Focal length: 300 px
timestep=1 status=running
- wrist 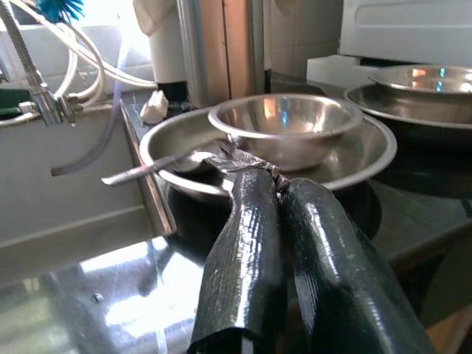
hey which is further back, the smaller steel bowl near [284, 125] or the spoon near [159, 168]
the smaller steel bowl

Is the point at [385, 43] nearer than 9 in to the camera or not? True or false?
false

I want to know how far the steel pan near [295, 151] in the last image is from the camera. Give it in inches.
8.5 in

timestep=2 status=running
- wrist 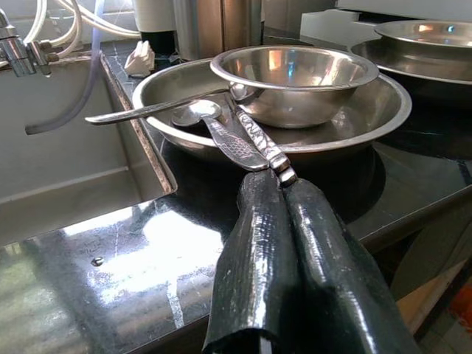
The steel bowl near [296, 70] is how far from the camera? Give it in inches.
10.1 in

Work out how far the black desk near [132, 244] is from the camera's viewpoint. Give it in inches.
5.7 in

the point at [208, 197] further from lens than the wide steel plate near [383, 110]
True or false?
false

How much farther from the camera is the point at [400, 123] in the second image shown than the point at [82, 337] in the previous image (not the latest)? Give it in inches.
1.4 in

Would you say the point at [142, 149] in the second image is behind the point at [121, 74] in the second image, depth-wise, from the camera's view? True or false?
false

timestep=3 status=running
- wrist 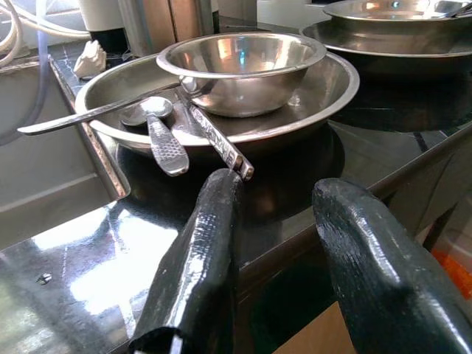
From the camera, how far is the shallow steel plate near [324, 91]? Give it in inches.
8.6 in

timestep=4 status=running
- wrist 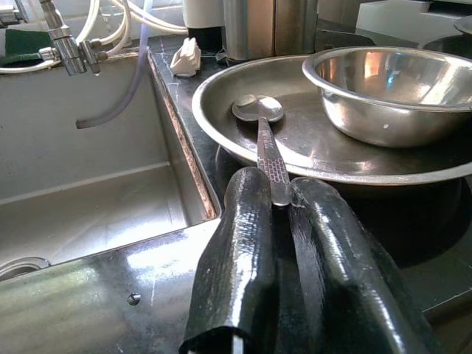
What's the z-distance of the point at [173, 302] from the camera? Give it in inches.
4.8 in

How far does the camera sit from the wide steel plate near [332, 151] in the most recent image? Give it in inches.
7.8 in

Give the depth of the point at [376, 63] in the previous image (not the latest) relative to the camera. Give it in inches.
9.5 in

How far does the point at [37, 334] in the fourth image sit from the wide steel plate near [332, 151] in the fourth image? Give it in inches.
7.2 in

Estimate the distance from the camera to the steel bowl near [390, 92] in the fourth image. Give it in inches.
8.5 in

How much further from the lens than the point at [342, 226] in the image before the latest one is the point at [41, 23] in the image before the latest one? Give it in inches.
13.9 in

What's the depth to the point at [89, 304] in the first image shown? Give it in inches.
5.7 in

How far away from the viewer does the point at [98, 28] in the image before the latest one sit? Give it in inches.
16.7 in

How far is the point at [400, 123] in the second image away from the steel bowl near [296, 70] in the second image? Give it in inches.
4.6 in

